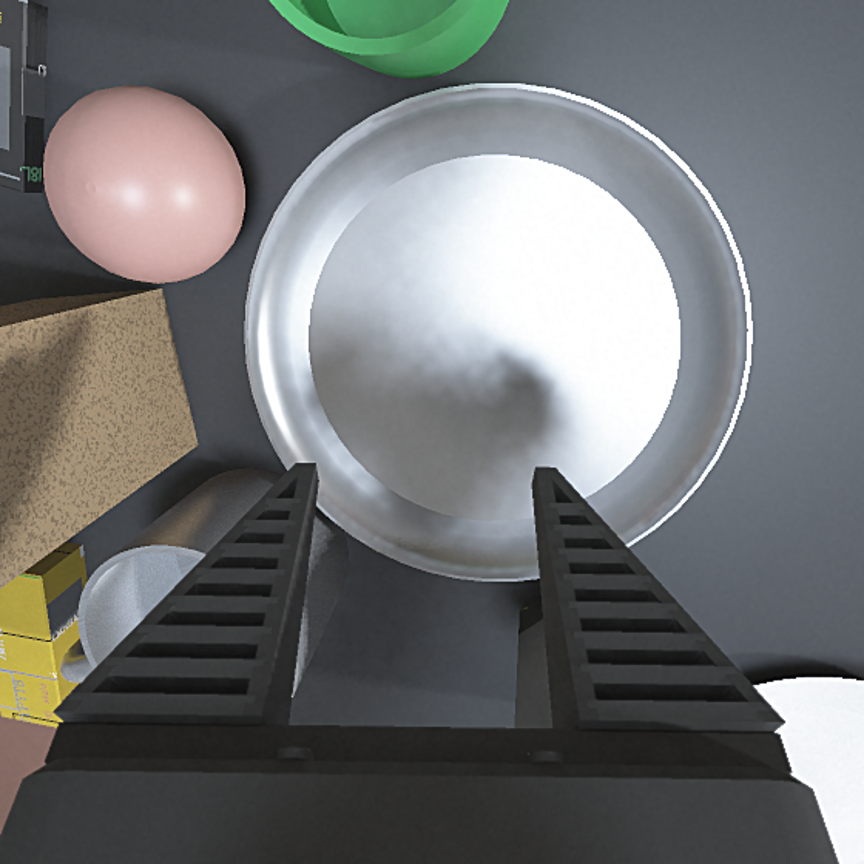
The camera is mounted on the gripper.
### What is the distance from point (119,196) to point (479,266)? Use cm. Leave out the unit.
10.9

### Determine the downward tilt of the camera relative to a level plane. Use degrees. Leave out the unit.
68

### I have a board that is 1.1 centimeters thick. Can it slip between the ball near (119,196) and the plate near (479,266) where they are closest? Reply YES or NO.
NO

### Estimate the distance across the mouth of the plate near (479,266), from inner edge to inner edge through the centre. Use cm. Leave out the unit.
16.4

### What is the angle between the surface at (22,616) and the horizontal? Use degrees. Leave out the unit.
0

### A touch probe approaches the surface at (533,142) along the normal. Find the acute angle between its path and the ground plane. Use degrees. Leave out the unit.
70

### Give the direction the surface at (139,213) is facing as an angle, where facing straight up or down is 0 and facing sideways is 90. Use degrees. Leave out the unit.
25

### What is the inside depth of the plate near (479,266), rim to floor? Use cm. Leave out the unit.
1.3

